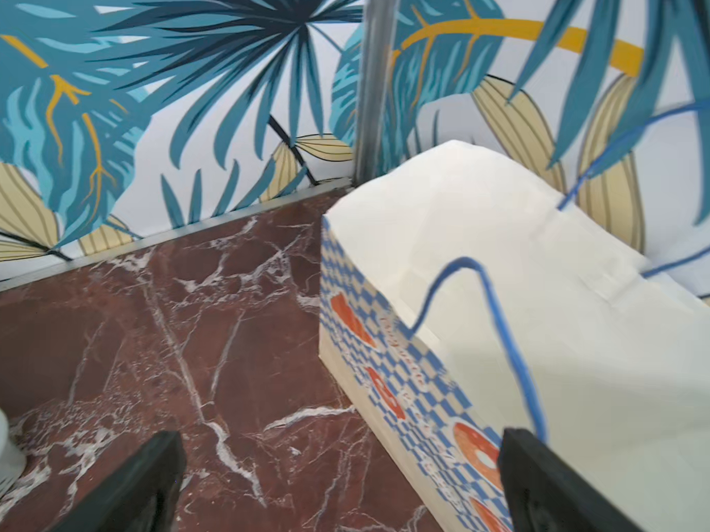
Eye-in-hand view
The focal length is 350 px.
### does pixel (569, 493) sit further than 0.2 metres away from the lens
No.

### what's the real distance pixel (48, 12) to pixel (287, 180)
~0.375 metres

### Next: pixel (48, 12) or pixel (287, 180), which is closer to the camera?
Pixel (48, 12), by the look of it.

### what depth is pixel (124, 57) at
0.390 metres from the camera.

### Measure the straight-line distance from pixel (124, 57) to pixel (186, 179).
0.185 metres

